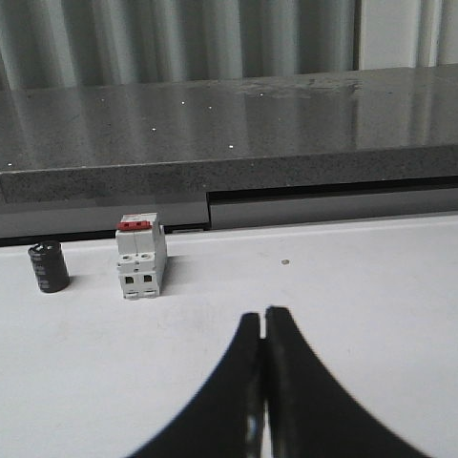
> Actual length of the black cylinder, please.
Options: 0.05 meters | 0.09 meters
0.05 meters
